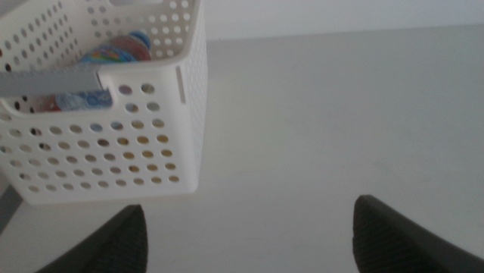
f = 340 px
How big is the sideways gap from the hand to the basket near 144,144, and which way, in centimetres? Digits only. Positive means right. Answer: -8.2
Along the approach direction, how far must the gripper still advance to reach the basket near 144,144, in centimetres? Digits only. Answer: 15.1
